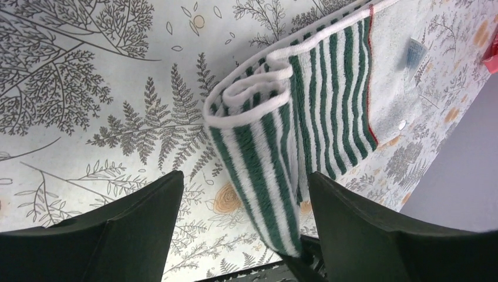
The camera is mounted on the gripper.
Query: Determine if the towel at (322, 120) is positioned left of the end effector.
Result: Nope
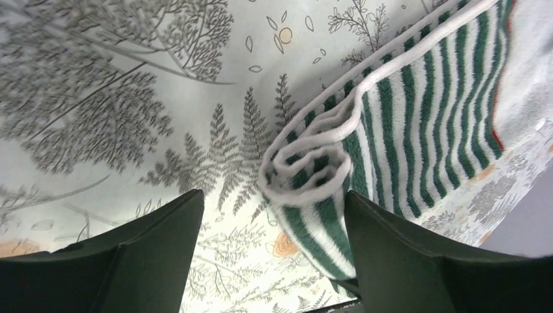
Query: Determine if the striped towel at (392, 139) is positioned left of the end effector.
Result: Nope
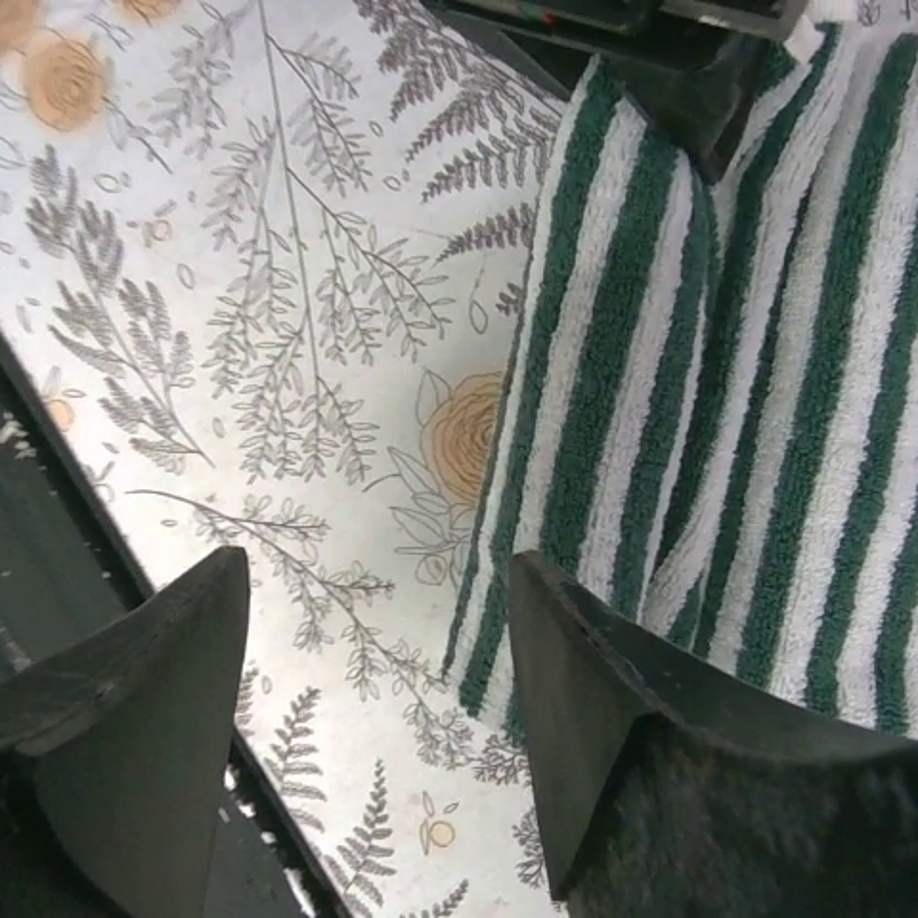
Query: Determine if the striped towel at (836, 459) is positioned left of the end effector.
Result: Nope
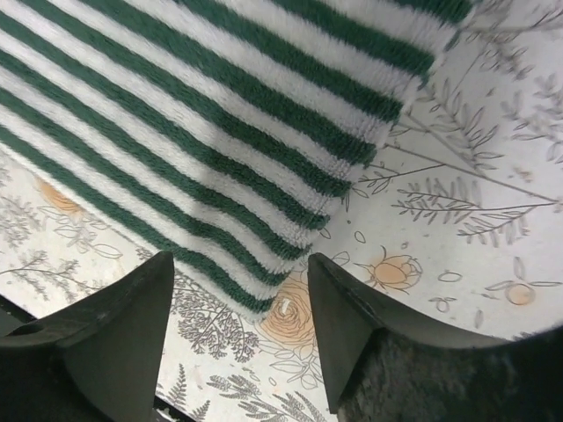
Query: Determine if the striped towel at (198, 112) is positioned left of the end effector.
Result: Yep
